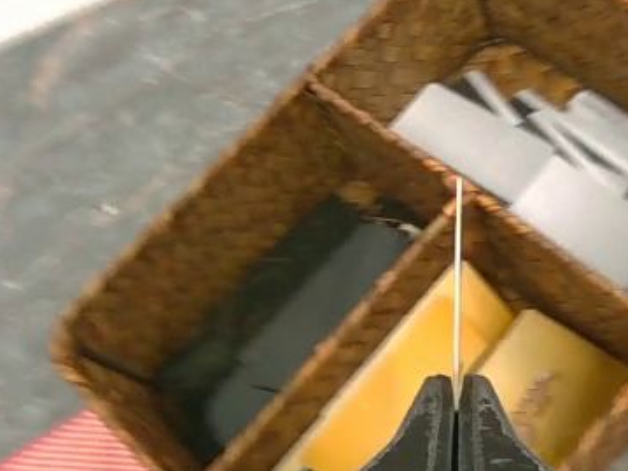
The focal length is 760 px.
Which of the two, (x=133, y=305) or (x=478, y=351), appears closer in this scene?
(x=478, y=351)

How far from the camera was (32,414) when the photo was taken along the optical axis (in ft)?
1.30

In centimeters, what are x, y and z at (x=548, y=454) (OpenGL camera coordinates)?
(9.2, -8.7, -28.3)

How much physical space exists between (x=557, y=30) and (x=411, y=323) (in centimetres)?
16.4

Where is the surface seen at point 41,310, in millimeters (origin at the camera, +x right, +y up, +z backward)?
(-137, -40, -423)

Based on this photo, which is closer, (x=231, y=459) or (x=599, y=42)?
(x=231, y=459)

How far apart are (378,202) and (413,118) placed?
55mm

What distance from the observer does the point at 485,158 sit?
355mm

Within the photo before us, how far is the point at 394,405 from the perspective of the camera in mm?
299

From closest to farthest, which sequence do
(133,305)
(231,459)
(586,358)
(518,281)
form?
(231,459)
(586,358)
(518,281)
(133,305)

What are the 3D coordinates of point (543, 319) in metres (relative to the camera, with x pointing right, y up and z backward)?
(0.096, -0.035, -0.307)

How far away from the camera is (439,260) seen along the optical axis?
293 millimetres

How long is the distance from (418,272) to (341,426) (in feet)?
0.22

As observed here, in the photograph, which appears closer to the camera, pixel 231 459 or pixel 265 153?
pixel 231 459

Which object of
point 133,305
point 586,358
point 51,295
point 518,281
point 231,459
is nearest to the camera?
point 231,459

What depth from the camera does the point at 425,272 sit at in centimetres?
29.0

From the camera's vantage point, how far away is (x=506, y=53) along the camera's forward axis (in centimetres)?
39.5

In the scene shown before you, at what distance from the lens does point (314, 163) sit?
0.37m

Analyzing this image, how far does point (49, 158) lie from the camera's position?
1.545 feet

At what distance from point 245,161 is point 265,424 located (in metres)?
0.12

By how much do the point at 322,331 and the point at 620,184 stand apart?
148mm

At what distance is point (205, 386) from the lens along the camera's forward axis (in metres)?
0.35
